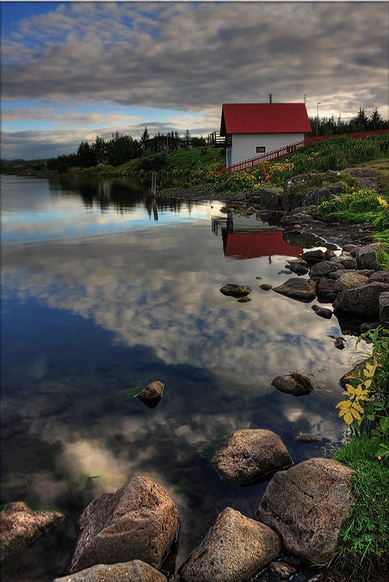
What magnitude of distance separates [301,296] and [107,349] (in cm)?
534

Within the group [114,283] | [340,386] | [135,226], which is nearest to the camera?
[340,386]

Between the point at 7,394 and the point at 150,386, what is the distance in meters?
2.39

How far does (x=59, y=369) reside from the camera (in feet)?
25.4

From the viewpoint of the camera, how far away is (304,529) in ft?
12.5

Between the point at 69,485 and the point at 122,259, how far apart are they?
11.4 metres

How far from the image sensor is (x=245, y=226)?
890 inches

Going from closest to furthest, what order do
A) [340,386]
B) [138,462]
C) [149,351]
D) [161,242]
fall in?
[138,462] < [340,386] < [149,351] < [161,242]

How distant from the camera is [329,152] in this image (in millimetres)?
35812

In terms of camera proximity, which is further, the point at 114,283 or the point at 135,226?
the point at 135,226

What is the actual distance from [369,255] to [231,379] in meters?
7.16

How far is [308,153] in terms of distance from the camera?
3925 cm

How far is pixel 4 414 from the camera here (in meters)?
6.36

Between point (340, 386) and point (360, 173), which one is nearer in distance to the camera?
point (340, 386)

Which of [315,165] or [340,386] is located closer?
[340,386]

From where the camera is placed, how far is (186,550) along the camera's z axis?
159 inches

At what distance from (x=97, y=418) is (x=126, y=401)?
559 millimetres

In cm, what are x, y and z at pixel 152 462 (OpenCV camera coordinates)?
(-51, 213, 527)

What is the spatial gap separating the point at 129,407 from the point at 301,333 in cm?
426

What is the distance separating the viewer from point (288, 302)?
10.9m

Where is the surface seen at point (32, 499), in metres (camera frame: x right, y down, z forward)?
(-1.80, 2.33, 4.74)

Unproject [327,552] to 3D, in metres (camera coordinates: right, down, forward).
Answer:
(1.15, 2.27, 3.68)

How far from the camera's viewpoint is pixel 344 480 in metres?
3.98
